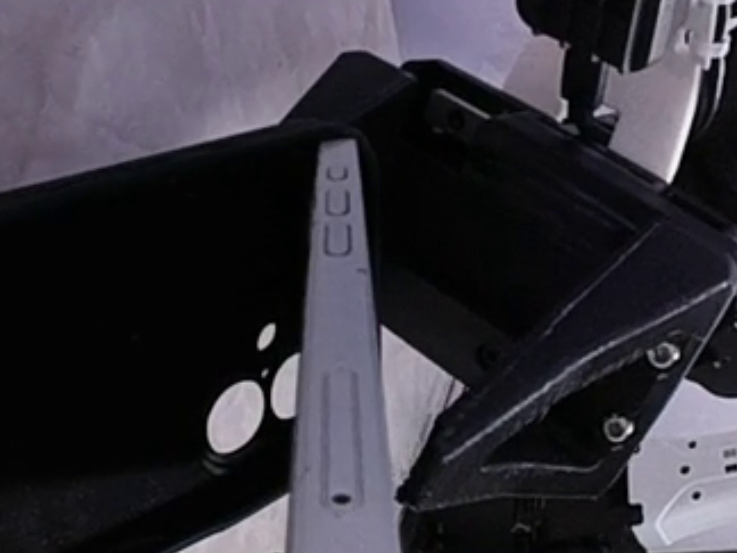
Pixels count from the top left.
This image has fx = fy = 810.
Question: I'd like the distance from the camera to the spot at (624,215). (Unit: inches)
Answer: 6.7

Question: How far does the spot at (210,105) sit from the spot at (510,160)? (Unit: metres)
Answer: 0.141

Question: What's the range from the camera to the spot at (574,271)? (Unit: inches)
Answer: 6.9

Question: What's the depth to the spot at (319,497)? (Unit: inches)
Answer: 3.1

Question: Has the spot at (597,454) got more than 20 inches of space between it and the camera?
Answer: no

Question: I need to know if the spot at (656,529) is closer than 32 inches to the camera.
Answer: yes

